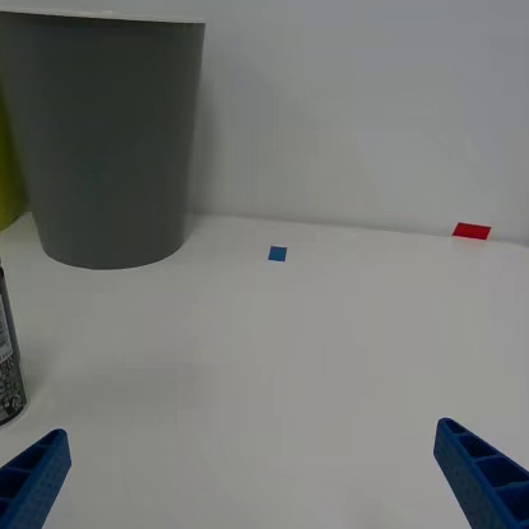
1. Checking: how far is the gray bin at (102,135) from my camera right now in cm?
Along the camera's viewing axis, the gray bin at (102,135) is 43.6 cm out.
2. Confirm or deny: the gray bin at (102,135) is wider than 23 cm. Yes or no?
no
